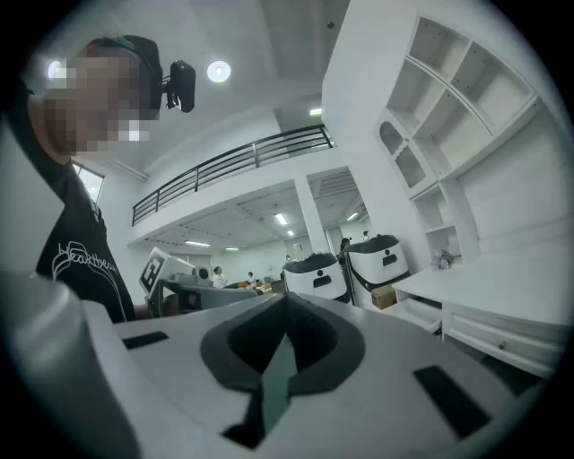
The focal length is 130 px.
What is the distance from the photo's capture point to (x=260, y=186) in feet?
7.435

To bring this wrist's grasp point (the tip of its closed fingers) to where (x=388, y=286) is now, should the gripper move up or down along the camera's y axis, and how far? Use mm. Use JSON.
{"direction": "down", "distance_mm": 395}

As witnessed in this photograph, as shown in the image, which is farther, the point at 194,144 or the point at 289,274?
the point at 194,144

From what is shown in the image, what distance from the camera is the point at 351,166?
6.589ft

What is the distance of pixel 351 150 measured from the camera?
1.810 meters

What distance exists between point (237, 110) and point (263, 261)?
545.9cm

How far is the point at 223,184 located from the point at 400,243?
9.530 ft

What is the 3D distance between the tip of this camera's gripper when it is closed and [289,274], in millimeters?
1171

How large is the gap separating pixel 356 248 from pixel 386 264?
1.061 ft

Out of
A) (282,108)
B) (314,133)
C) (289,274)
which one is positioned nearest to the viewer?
(289,274)

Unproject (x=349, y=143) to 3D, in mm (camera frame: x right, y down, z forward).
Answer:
(969, -1309, 1791)

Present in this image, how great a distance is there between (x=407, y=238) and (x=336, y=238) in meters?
4.828

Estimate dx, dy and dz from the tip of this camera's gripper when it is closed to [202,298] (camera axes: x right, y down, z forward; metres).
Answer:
(-0.091, 0.028, 0.027)

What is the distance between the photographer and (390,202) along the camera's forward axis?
131.2 cm

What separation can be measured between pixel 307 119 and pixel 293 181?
253.8 cm

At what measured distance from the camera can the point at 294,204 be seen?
12.223 feet

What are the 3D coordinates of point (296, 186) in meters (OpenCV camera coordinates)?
(0.162, -0.702, 2.179)

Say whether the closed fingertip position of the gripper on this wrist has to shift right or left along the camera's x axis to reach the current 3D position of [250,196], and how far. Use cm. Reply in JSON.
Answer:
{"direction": "left", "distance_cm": 66.0}

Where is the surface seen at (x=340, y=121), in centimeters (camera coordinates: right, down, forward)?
(86.6, -172.7, 176.9)

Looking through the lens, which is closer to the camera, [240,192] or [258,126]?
[240,192]

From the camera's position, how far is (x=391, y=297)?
750mm

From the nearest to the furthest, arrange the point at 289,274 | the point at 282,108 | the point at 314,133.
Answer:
the point at 289,274 < the point at 314,133 < the point at 282,108

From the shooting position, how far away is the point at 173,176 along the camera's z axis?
9.852ft

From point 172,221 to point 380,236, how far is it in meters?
3.633

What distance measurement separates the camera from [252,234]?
5220 mm

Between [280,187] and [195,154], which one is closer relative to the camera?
[280,187]

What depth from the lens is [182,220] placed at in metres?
2.523
